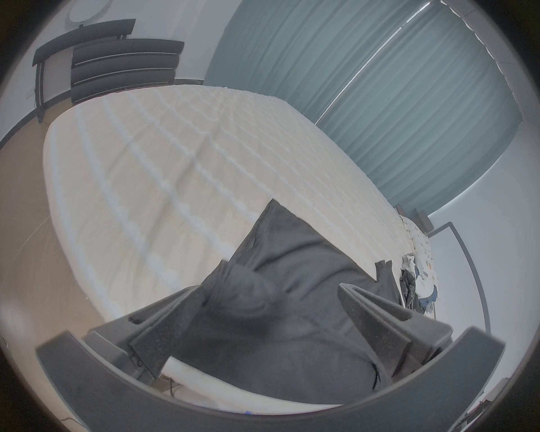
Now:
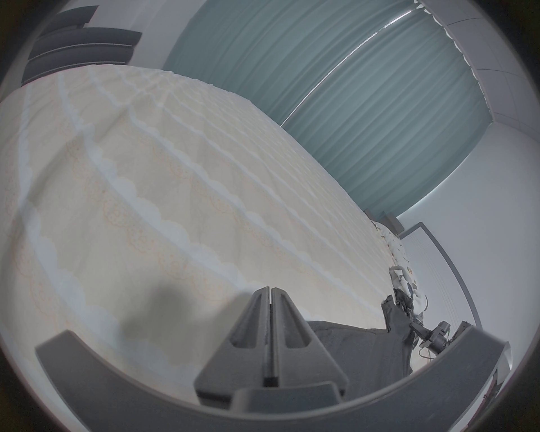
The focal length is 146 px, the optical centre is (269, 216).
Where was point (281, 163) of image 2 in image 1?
[306, 155]
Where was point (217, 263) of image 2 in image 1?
[266, 189]
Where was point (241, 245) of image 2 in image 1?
[276, 186]
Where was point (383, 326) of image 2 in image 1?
[372, 276]
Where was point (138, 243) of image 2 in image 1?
[240, 177]
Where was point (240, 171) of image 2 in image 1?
[278, 158]
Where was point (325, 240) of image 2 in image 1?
[328, 202]
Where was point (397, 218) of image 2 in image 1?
[428, 216]
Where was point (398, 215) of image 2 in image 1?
[430, 213]
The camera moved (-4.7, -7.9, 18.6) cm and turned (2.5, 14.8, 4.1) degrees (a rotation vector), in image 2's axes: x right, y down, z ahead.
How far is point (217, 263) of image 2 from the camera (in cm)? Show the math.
Match in image 1: (266, 189)
Lens distortion: small
Corrected for the turn = (266, 189) rotated by (-2.5, -14.8, -4.1) degrees = (226, 196)
Shift in y = 196 - 263 = -67 px
Pixels from centre = 196 - 216 = -20 px
Depth = (focal length * move down - pixels from centre * move ahead) / shift = (146 * (-7.9) - (-20) * 18.6) / (-67) = (-1153.4 - (-372)) / (-67) = -781.4 / (-67) = 11.7 cm
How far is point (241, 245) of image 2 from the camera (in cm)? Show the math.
Match in image 1: (276, 186)
Lens distortion: small
Corrected for the turn = (276, 186) rotated by (-2.5, -14.8, -4.1) degrees = (236, 193)
Shift in y = 193 - 245 = -52 px
Pixels from centre = 193 - 216 = -23 px
Depth = (focal length * move down - pixels from centre * move ahead) / shift = (146 * (-7.9) - (-23) * 18.6) / (-52) = (-1153.4 - (-427.8)) / (-52) = -725.6 / (-52) = 14.0 cm
